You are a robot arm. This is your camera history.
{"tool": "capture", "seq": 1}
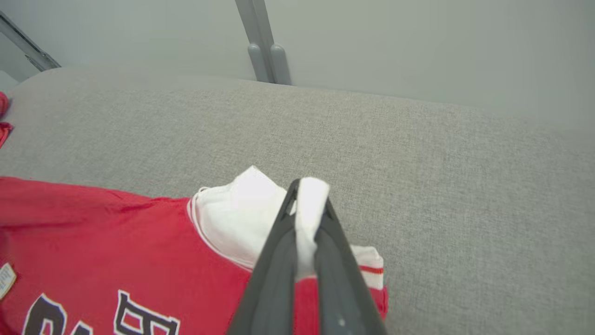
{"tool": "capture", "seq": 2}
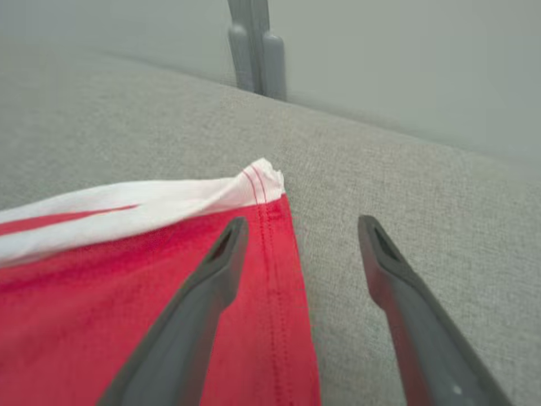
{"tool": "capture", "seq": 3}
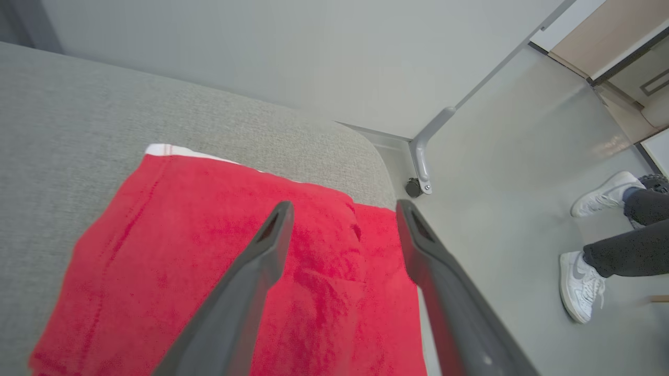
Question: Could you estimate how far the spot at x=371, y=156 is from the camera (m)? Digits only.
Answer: 0.356

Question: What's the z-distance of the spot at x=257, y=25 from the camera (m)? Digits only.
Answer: 0.504

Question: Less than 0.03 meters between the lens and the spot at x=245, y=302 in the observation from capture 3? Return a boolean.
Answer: false

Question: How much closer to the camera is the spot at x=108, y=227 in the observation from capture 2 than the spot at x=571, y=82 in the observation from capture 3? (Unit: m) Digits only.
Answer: 2.519

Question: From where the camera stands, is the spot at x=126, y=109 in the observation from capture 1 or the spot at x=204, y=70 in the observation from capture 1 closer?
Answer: spot at x=126, y=109 in the observation from capture 1

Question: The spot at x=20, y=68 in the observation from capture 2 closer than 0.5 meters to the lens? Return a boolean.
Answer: true

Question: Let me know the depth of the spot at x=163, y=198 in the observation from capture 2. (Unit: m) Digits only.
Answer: 0.182

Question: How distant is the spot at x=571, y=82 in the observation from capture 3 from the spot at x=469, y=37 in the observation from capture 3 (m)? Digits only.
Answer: 3.229

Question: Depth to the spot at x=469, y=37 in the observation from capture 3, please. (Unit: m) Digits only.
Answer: 0.564

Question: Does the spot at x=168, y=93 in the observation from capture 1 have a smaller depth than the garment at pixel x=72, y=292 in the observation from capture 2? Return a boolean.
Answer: false

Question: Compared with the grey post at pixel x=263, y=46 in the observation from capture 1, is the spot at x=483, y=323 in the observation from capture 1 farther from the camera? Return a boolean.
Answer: false

